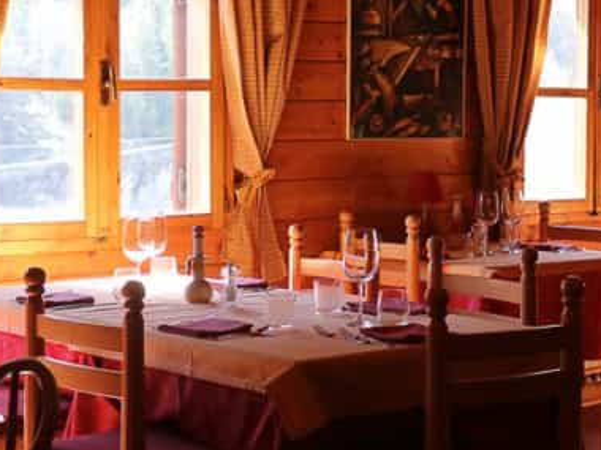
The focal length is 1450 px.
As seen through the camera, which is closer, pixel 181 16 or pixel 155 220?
pixel 155 220

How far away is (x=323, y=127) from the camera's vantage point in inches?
255

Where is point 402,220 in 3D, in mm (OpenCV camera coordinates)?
(474, -22, 6773)

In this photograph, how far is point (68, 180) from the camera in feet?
18.9

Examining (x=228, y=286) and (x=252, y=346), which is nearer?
(x=252, y=346)

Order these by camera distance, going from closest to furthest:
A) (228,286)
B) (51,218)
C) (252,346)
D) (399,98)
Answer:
(252,346)
(228,286)
(51,218)
(399,98)

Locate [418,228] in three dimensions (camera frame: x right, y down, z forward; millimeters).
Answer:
(482, 13, 5964)

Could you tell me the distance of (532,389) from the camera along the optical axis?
10.8 ft

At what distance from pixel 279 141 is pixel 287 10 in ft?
1.87

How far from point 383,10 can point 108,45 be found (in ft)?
4.78

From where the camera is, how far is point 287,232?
6.31m

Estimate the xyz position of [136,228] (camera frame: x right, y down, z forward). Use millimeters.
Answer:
(-518, 10, 4596)

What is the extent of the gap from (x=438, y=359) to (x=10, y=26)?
2.99 meters

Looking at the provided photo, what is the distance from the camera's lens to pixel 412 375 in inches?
135

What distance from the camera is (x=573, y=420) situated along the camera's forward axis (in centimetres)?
338

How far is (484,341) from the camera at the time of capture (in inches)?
127

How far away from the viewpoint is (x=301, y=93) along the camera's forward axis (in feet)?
21.0

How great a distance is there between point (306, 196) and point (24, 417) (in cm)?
265

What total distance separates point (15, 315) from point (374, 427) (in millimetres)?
1119

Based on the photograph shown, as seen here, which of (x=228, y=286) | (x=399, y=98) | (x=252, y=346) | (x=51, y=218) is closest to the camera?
(x=252, y=346)

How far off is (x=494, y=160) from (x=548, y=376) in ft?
12.2

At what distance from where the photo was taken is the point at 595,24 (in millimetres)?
7490
